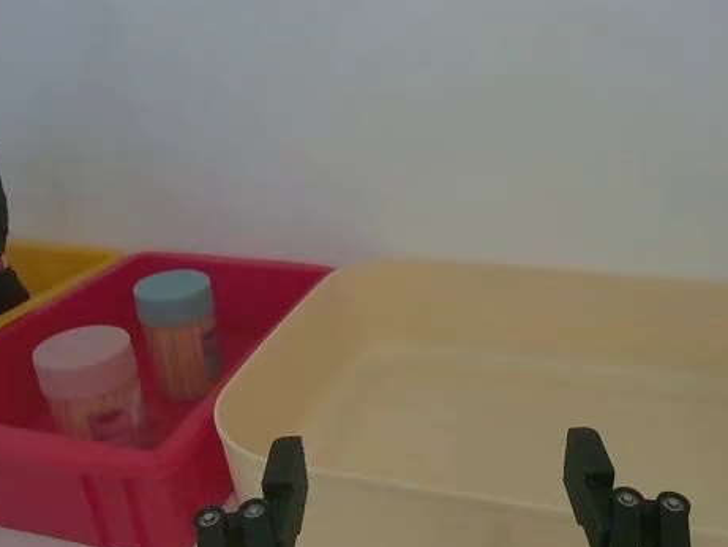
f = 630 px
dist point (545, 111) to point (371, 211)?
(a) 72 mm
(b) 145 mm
b
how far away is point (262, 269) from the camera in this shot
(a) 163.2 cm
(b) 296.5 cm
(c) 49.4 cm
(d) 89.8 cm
c
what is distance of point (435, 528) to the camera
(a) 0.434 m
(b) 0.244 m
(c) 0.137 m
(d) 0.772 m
b
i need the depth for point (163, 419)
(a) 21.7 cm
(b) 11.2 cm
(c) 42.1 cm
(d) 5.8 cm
c
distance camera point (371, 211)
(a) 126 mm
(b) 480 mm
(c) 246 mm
b
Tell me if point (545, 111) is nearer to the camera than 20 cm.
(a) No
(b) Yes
a
